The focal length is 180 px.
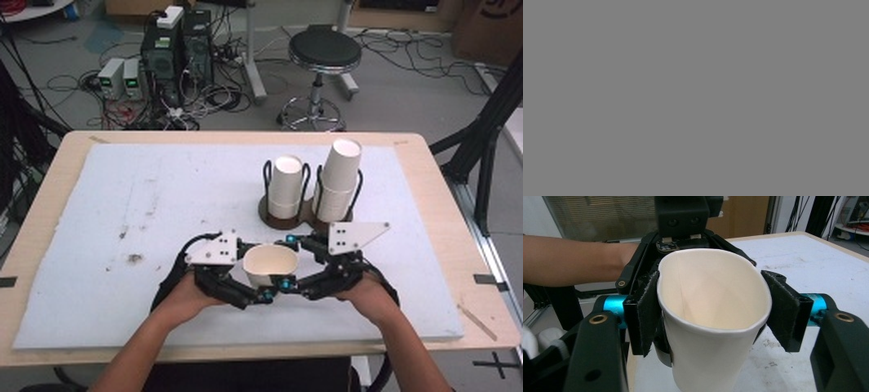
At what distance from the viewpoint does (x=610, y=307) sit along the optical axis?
81 millimetres

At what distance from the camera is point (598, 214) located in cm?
152.9

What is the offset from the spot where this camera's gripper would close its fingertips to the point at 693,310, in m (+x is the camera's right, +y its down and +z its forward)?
(-0.011, 0.005, 0.016)

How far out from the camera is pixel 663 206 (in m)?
0.132

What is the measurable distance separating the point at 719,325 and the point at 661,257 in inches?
2.99

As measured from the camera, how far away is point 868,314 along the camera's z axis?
0.270 meters

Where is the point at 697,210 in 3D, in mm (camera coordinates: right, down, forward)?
(1, -63, 135)

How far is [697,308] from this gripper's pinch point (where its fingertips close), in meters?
0.018

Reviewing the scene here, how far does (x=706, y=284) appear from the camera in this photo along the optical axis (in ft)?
0.401

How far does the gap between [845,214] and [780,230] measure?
1407mm

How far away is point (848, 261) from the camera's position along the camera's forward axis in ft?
1.351

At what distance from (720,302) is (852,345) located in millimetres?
75

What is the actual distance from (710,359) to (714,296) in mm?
53

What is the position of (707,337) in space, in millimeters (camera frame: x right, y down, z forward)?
(5, 17, 69)

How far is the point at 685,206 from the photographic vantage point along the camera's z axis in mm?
135

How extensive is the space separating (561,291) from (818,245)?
2.220 feet

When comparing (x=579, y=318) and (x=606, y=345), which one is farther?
(x=579, y=318)

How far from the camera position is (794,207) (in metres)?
1.125

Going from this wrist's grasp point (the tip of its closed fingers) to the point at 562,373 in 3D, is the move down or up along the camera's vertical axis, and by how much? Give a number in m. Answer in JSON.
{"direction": "down", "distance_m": 0.021}

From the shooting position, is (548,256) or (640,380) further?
(548,256)

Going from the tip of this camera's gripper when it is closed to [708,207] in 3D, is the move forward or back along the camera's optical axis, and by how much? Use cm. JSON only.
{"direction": "forward", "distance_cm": 2.6}

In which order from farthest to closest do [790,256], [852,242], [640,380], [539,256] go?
[852,242]
[790,256]
[539,256]
[640,380]

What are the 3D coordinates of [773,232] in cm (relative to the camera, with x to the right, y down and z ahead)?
(81.7, -64.9, 186.7)

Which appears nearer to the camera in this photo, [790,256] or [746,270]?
[746,270]

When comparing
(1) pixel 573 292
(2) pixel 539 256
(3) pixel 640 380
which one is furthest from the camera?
(1) pixel 573 292

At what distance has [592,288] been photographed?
1431 mm

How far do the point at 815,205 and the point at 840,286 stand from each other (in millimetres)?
1161
